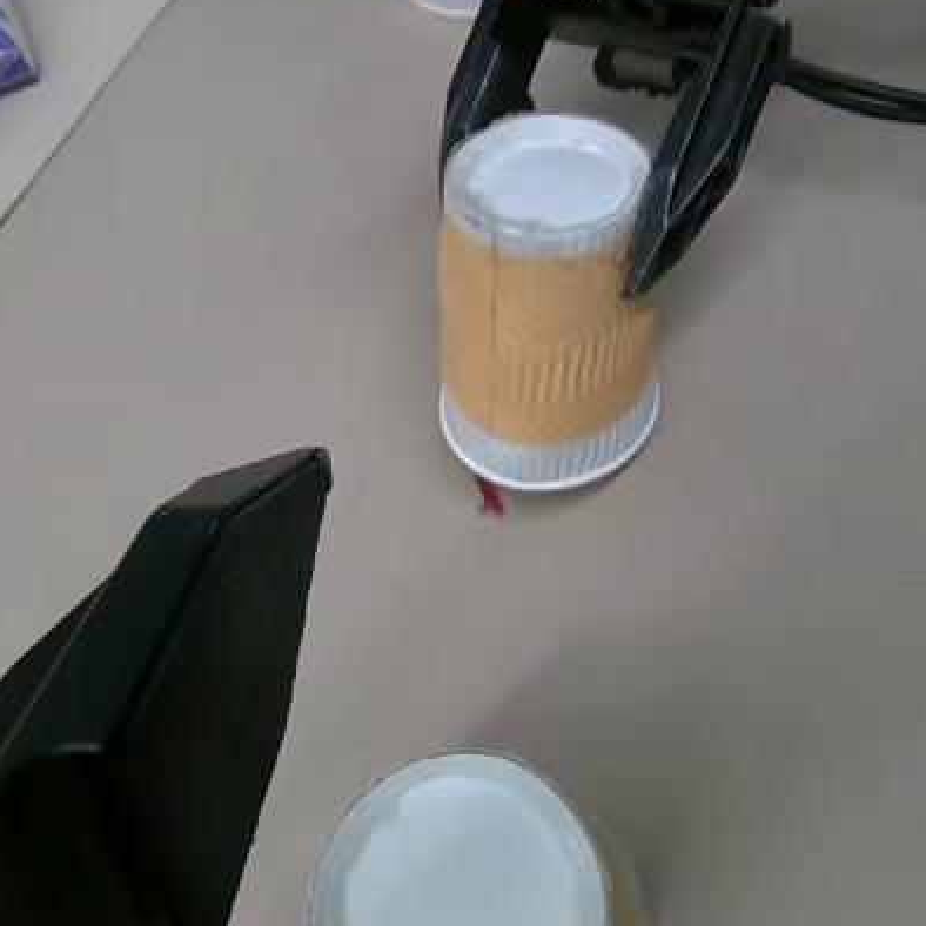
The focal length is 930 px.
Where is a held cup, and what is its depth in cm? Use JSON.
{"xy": [544, 306], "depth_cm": 23.7}
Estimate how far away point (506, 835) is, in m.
0.17
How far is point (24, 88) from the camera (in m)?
0.40
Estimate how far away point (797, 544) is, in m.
0.27
